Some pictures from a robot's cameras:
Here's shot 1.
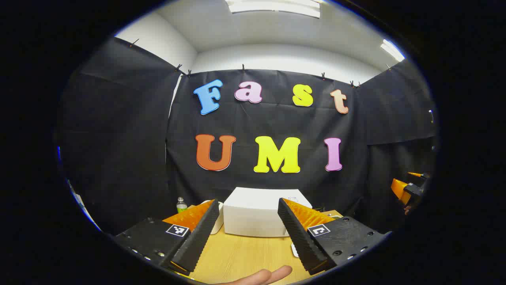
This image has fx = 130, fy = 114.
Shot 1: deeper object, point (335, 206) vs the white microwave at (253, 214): point (335, 206)
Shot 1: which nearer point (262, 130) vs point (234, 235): point (234, 235)
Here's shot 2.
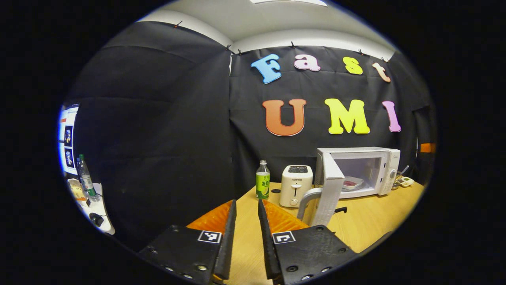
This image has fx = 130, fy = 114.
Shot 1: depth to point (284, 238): 481 mm
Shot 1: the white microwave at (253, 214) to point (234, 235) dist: 239 mm
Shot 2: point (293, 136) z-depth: 851 mm
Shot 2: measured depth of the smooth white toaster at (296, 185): 425 mm
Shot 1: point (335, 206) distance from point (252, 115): 1168 mm
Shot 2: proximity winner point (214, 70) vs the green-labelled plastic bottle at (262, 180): the green-labelled plastic bottle at (262, 180)
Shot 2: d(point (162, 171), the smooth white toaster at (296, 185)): 652 mm
